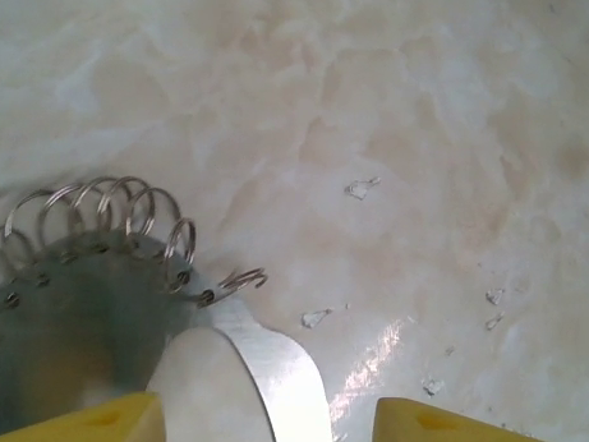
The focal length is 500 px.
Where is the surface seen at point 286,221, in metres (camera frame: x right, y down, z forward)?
(-0.003, 0.000, 0.176)

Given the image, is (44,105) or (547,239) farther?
(547,239)

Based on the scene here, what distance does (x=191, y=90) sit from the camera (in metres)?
0.171

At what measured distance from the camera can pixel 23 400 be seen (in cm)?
13.2

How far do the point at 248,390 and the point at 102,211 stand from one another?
0.238 feet

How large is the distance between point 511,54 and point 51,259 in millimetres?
214

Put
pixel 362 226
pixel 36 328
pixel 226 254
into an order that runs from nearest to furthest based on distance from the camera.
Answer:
pixel 36 328 → pixel 226 254 → pixel 362 226

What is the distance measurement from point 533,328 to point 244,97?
14.9cm

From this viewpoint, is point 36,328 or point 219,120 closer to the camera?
point 36,328

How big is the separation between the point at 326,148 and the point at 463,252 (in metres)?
0.070

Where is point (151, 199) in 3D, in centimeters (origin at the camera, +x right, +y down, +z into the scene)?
(-4.6, -0.7, 15.8)

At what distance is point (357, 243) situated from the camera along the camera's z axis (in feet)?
0.608

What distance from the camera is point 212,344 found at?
15.7 centimetres

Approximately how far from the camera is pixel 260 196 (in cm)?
17.3

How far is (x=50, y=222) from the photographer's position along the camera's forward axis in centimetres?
14.5

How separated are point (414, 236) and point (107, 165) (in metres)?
0.115

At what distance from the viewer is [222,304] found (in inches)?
6.33

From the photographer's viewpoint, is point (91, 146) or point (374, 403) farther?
point (374, 403)

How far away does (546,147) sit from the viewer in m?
0.235

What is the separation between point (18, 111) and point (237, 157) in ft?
0.227

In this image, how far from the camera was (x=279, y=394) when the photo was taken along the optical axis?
0.162 m

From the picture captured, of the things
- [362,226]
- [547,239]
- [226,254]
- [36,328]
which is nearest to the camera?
[36,328]

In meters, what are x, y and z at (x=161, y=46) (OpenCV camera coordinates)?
(-0.045, -0.059, 0.170)
